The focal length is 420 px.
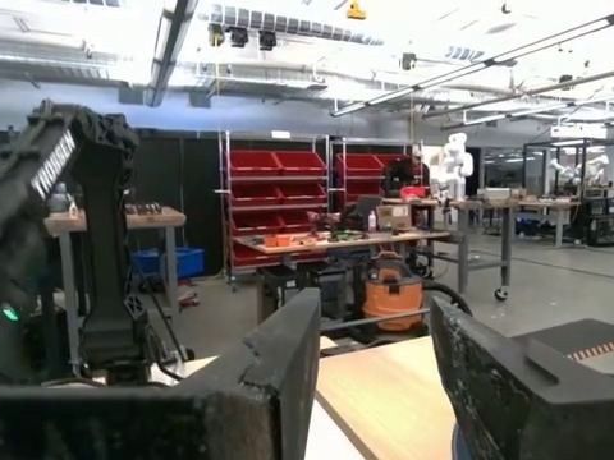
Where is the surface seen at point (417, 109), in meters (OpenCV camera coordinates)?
(1.498, -1.631, 5.509)

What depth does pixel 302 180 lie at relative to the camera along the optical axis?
14.299 feet

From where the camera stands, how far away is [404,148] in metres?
5.26

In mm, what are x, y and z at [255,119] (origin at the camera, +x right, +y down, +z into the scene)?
(-637, -1378, 5201)

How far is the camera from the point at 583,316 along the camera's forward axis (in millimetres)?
3187

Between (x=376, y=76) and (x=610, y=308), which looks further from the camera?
(x=376, y=76)

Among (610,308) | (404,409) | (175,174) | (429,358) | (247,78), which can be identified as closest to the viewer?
(404,409)

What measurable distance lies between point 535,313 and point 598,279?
4.741ft

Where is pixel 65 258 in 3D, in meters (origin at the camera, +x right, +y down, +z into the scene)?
(-1.363, 0.163, 2.406)

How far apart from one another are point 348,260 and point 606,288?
2.68 m

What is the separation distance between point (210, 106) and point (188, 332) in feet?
9.78

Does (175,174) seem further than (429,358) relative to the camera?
Yes

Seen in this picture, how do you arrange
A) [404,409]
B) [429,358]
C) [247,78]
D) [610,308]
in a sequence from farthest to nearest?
[247,78], [610,308], [429,358], [404,409]

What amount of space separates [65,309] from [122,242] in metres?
2.32

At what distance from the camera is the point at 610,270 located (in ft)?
14.38

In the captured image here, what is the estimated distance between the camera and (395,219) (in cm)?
365.3

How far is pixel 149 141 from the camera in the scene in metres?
4.17

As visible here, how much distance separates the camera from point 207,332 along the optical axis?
3.15 meters

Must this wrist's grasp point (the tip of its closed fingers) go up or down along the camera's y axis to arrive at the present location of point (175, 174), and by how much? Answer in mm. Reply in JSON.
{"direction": "up", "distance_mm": 574}

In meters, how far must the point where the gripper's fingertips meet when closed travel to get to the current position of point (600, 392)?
0.06

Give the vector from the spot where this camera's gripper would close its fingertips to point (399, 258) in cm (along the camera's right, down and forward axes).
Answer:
(73.1, 21.2, 317.8)

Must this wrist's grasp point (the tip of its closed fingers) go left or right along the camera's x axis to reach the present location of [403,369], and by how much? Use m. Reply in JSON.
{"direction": "right", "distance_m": 0.078}

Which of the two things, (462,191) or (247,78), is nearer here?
(462,191)

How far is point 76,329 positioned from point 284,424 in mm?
2821

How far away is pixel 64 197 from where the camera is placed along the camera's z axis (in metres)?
2.73

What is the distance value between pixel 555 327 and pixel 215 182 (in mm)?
3358

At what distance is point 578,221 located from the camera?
17.482 ft
